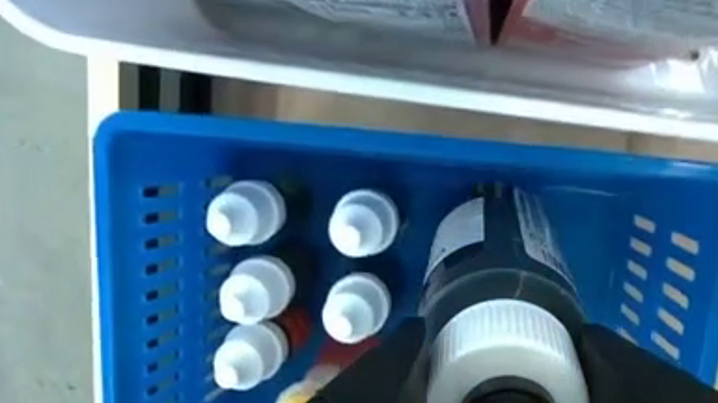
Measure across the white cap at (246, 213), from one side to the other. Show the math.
True size ≈ 1.7 cm
Edges: (246, 181), (246, 245)
Size in pixels = 245 - 181 = 64 px
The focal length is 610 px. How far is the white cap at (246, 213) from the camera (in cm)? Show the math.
Depth = focal length × true size / size in pixels = 610 × 1.7 / 64 = 16.2 cm
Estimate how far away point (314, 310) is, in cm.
19.6
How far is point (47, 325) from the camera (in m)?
1.14
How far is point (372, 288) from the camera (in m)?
0.17
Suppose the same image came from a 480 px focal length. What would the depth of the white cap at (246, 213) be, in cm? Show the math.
Depth = focal length × true size / size in pixels = 480 × 1.7 / 64 = 12.8 cm
